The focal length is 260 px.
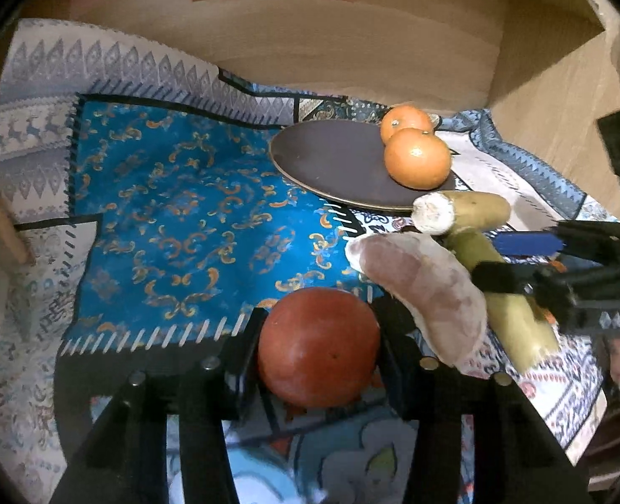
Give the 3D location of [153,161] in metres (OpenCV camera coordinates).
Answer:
(-0.151, -0.086, 0.203)

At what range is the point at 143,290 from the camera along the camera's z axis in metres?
0.144

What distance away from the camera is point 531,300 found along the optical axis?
112 mm

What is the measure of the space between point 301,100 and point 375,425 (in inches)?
13.70

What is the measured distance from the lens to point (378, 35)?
26.0 centimetres

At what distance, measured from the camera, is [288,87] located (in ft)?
0.968

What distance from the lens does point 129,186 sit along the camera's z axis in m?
0.196

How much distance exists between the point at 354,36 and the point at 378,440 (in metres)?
0.417

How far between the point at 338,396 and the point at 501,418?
0.181ft

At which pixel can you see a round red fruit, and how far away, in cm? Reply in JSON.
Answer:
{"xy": [316, 351], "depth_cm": 7.9}

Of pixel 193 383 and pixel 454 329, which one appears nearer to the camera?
pixel 193 383

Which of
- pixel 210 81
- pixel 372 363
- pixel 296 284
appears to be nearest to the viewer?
pixel 372 363

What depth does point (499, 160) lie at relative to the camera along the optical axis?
34.4 cm

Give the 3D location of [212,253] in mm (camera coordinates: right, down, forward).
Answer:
(-69, 1, 173)

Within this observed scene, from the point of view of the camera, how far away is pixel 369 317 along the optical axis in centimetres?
9.3

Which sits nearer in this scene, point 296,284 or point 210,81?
point 296,284

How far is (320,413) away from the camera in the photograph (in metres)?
0.101

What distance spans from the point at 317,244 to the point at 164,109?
18.1 centimetres
